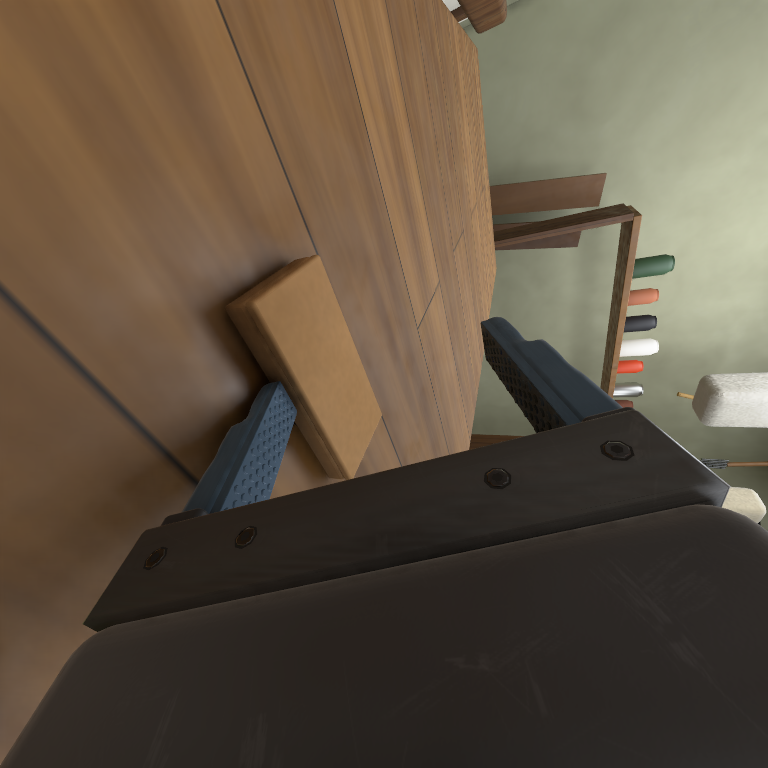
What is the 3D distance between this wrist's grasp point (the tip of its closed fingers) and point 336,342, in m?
0.044

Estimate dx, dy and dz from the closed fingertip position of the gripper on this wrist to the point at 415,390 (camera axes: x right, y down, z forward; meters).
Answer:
(0.037, 0.014, 0.208)

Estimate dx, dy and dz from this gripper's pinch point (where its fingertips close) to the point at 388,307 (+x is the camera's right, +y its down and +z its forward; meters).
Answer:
(0.005, -0.065, 0.145)

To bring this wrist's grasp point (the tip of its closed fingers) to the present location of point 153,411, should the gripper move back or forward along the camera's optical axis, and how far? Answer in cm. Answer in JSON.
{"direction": "back", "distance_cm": 4.3}

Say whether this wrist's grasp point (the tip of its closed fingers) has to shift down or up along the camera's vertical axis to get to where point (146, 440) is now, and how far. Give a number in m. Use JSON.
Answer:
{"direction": "down", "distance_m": 0.026}

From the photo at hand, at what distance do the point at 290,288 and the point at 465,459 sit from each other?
4.74 inches

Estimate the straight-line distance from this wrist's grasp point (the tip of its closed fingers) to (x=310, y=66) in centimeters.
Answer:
20.2

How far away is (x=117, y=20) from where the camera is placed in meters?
0.103

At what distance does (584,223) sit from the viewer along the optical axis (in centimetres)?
185.0

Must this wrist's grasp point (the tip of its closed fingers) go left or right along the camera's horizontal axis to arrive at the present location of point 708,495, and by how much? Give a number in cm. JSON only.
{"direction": "right", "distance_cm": 4.8}

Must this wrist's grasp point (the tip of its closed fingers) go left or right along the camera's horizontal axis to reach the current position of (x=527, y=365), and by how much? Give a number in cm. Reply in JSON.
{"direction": "right", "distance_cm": 4.8}

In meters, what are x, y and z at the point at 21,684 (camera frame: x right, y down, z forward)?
(-0.091, 0.076, 0.080)

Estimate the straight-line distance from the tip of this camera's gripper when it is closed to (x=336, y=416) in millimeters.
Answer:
46

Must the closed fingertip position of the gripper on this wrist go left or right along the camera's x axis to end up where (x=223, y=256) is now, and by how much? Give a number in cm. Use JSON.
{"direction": "left", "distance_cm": 6.9}

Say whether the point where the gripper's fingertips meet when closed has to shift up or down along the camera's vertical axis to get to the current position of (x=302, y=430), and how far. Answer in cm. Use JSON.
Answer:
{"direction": "down", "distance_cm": 3.3}

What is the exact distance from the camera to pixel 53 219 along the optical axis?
8.8 centimetres

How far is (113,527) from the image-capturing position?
0.322ft

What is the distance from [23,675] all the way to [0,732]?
0.036ft

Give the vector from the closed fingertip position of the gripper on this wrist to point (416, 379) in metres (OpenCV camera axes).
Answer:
(0.038, 0.002, 0.212)

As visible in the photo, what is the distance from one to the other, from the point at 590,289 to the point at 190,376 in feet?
10.136
